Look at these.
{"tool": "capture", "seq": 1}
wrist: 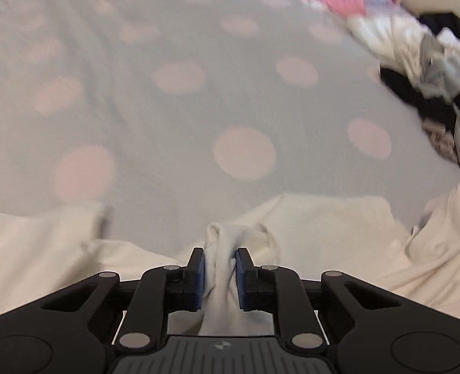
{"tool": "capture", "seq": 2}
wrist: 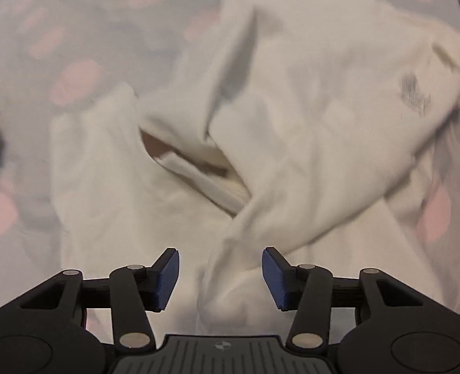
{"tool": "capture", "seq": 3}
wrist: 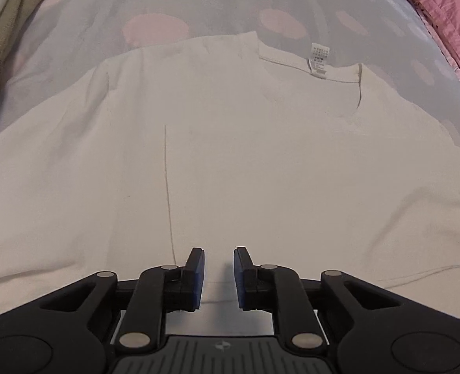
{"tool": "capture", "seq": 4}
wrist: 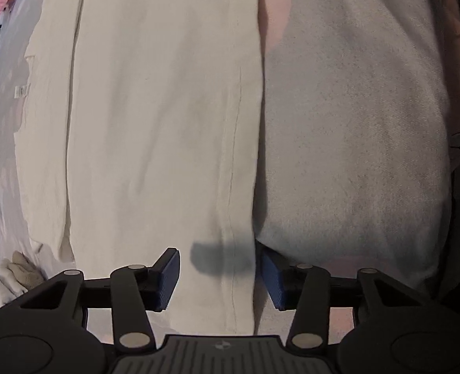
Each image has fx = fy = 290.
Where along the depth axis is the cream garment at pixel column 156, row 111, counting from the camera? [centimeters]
18.3 cm or so.
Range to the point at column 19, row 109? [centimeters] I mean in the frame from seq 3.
The depth is 19.1 cm.
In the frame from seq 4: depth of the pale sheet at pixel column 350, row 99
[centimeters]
Roughly 11.4 cm.
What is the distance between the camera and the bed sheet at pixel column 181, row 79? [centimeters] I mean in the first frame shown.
It's 37.3 cm away.
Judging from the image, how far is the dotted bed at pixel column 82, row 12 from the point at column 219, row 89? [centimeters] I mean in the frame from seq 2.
Approximately 37.1 cm.
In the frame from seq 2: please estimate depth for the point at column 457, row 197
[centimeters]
Its depth is about 21.8 cm.
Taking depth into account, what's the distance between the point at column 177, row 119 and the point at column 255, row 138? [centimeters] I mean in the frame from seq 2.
Looks like 5.2 cm.
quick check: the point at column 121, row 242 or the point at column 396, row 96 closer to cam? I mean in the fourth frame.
The point at column 396, row 96 is closer to the camera.
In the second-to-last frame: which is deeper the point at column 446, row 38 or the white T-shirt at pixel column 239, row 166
the point at column 446, row 38
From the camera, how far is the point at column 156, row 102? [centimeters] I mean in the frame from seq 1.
34.4 cm, roughly.
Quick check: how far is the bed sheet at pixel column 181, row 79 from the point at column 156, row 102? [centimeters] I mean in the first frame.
That's roughly 5.5 cm.
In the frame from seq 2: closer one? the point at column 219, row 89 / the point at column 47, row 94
The point at column 219, row 89 is nearer.
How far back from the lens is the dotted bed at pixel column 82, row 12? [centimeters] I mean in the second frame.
Maybe 38.1 cm.
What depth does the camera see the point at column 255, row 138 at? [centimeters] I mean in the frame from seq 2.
Close to 18.6 cm.
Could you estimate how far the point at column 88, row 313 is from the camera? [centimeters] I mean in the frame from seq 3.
Its depth is about 6.7 cm.
